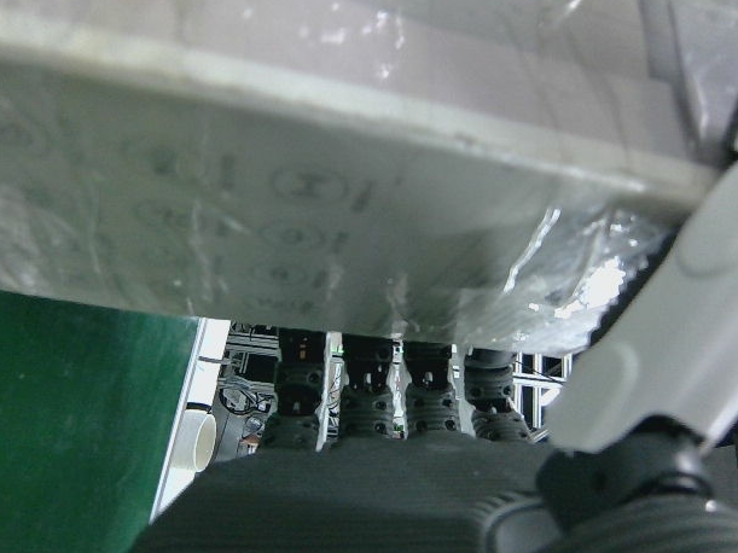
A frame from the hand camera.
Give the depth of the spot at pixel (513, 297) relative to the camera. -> 10.8 centimeters
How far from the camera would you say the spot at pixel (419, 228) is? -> 8.7 centimeters
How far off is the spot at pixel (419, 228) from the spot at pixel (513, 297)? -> 3.1 centimeters
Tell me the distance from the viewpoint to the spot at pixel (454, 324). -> 12.2 centimeters
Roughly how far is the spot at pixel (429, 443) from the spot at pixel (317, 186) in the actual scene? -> 5.0 centimeters
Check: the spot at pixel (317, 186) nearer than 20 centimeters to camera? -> yes
